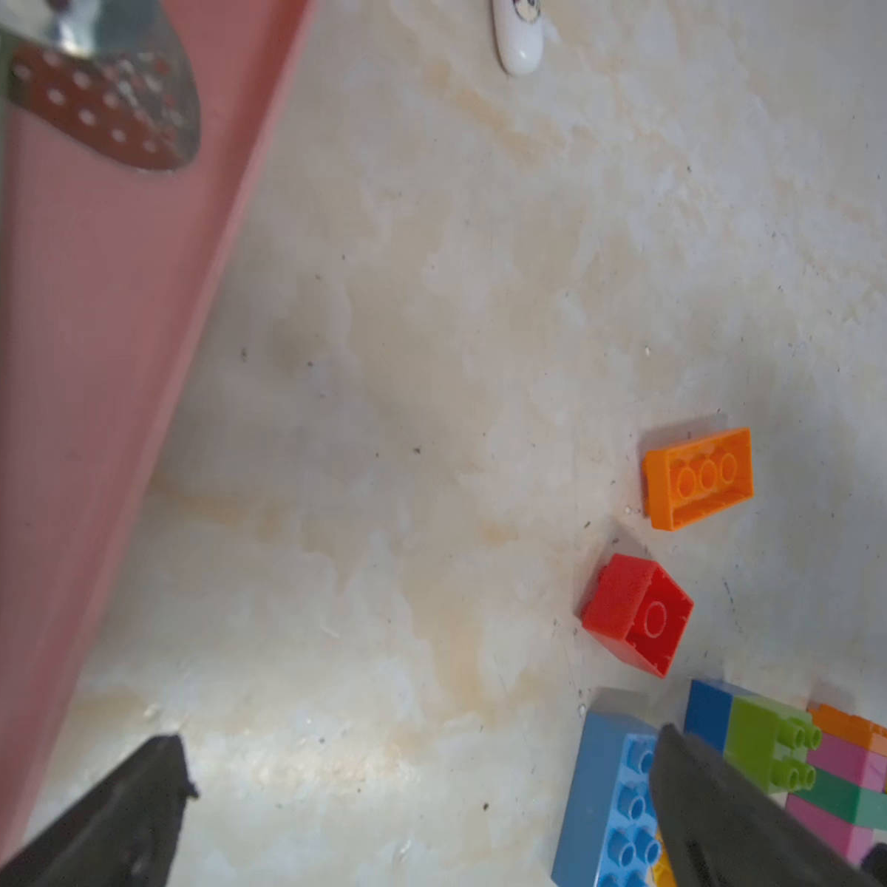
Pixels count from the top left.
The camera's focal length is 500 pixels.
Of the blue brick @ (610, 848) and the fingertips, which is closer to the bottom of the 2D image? the blue brick @ (610, 848)
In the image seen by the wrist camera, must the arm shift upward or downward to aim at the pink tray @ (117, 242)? up
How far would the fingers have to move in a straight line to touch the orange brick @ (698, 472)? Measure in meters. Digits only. 0.177
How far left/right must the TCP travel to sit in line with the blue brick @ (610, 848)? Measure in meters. 0.075 to the right
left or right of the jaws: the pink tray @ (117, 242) left
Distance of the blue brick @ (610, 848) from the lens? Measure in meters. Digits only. 0.184
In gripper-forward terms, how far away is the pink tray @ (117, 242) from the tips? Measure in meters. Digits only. 0.060
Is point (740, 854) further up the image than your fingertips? no
